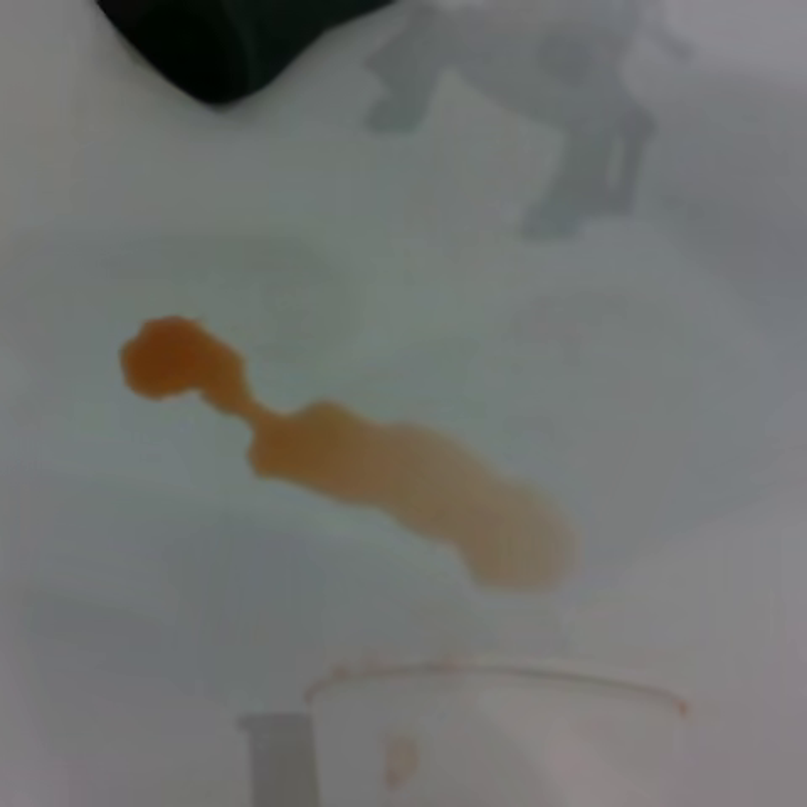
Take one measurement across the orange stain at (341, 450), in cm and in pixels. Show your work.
True size: about 13.3 cm
Endpoints: (125, 347), (569, 560)
Size in the image = sqrt((569 - 125)^2 + (560 - 347)^2) = 492 px
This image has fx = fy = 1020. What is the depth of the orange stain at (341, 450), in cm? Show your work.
Depth = focal length * true size / size in the image = 1020 * 13.3 / 492 = 27.6 cm
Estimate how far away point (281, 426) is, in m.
0.280
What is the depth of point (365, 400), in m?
0.286
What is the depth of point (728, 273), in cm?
32.2
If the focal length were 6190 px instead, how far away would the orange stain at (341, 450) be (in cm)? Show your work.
Depth = focal length * true size / size in the image = 6190 * 13.3 / 492 = 167.3 cm
